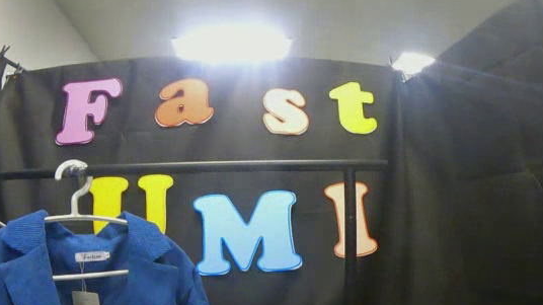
Does the spot at x=74, y=244 or the spot at x=414, y=271 sit farther from the camera?
spot at x=414, y=271

Does the spot at x=123, y=49 or the spot at x=86, y=29 sit farther from the camera?
spot at x=123, y=49

Does the spot at x=203, y=16 or the spot at x=3, y=105 sit farther from the camera?
spot at x=203, y=16

Need depth of the spot at x=132, y=159 from the camera. In centimetres, please. Number only.
114.1

Length of the straight line joining the spot at x=414, y=271 and the spot at x=74, y=244 (centimetres)? Number only.
107.5

